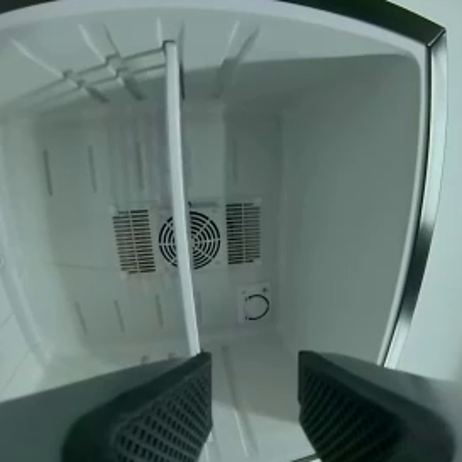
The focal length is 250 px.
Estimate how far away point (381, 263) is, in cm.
19.0
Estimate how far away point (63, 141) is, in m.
0.26
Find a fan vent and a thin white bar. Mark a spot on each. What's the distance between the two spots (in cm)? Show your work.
Fan vent: at (242, 215), depth ≈ 34.7 cm
Thin white bar: at (175, 132), depth ≈ 14.9 cm
Difference in the image plane ≈ 5.2 cm
Depth difference = 34.7 - 14.9 = 19.8 cm
Total distance = √(difference in the image plane² + depth difference²) = √(5.2² + 19.8²) = 20.5 cm
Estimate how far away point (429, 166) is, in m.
0.15
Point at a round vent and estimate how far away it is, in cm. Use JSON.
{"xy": [205, 231], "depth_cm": 33.1}
